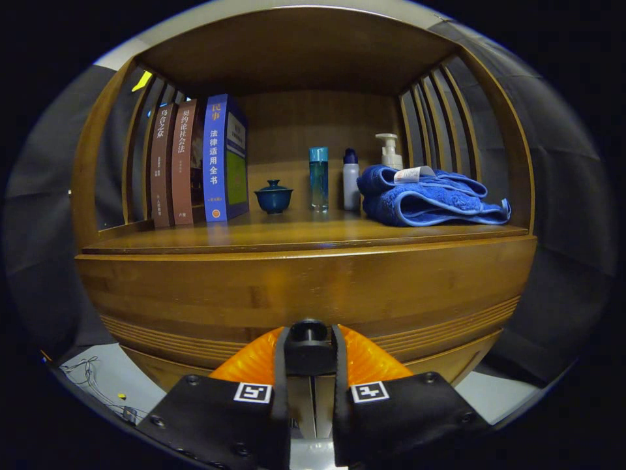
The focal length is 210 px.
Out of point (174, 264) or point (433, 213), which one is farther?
point (433, 213)

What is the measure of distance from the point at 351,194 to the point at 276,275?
311 millimetres

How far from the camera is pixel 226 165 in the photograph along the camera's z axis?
0.325 m

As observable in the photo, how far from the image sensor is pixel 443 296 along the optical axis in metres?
0.141

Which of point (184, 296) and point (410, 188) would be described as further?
point (410, 188)

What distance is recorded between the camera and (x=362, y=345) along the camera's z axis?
104 mm

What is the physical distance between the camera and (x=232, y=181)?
363 millimetres

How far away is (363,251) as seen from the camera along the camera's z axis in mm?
136

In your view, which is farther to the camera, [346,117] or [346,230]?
[346,117]

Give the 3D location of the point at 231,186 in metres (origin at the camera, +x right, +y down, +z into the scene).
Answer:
(-0.145, -0.100, 0.352)

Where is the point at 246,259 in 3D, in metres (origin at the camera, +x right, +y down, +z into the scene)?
(-0.042, 0.017, 0.129)

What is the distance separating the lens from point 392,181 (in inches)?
8.98

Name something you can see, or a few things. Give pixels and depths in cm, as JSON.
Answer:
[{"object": "small lidded cup", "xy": [273, 197], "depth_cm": 37.7}, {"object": "dark cap", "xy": [350, 156], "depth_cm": 39.3}, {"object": "pump bottle", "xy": [390, 151], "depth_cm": 39.1}, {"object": "drawer", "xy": [308, 294], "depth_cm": 13.4}, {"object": "slim blue bottle", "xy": [319, 177], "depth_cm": 39.7}, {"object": "folded blue towel", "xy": [432, 196], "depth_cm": 19.3}]

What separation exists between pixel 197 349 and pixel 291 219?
217 mm

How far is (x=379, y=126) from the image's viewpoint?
0.461m

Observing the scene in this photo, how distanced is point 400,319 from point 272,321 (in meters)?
0.096

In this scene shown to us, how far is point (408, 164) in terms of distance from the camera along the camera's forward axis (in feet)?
1.514

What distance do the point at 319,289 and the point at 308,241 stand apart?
0.039m
